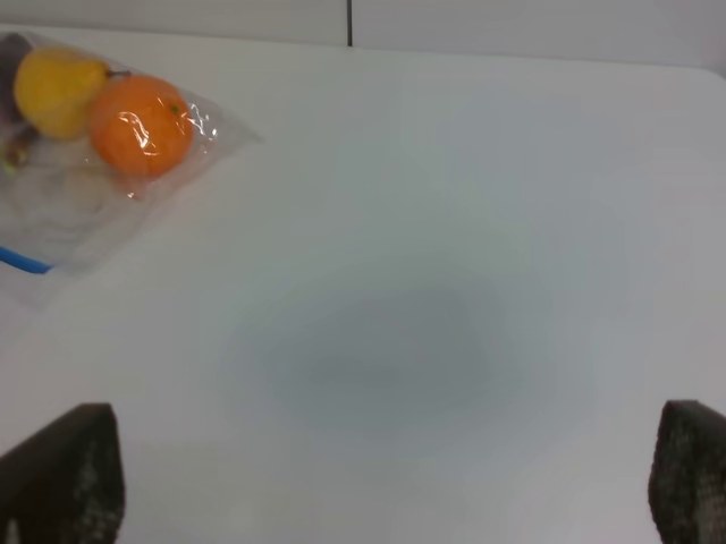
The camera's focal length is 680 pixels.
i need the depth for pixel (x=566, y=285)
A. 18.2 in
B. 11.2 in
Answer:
A. 18.2 in
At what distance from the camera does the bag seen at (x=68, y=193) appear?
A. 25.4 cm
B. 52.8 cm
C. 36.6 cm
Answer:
B. 52.8 cm
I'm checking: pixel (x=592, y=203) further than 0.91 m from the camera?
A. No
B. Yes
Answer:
A. No
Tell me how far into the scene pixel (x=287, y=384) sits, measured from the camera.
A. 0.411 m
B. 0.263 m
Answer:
A. 0.411 m
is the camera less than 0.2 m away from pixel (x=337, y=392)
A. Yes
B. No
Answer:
B. No
